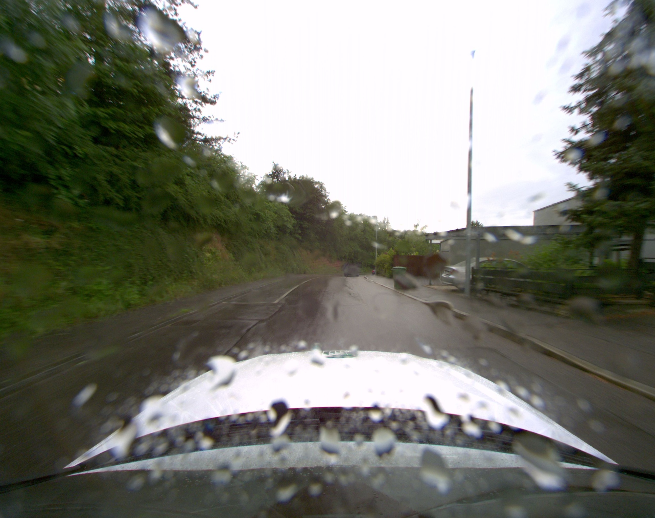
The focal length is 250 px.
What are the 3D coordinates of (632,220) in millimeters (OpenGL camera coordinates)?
(6259, 757, -5103)

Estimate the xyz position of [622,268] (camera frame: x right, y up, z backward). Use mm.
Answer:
(6832, -266, -5777)

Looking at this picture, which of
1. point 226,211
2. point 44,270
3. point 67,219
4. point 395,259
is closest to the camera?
point 44,270

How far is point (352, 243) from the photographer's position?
233 ft

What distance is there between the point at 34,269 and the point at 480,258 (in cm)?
1302

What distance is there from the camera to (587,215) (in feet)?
17.6

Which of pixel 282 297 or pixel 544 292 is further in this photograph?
pixel 282 297

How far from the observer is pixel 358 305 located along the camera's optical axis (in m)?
7.80

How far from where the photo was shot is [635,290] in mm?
5798

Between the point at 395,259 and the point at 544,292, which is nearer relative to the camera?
the point at 544,292

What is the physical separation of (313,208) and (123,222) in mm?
33116

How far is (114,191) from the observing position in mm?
7093

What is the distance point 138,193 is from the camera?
8251 mm

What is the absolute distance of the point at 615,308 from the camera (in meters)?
5.05

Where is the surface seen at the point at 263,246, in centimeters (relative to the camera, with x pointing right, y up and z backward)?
(-638, 100, -2275)

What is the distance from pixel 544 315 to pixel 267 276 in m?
18.5

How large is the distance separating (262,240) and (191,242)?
13321mm

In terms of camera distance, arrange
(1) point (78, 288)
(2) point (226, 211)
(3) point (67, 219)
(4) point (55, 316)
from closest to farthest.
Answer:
1. (4) point (55, 316)
2. (1) point (78, 288)
3. (3) point (67, 219)
4. (2) point (226, 211)

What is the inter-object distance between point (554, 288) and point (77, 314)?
10458 millimetres

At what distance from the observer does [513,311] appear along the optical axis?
577 cm

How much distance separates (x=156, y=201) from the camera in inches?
356

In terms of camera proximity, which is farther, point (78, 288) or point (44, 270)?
point (78, 288)

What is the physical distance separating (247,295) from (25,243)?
6.19 metres
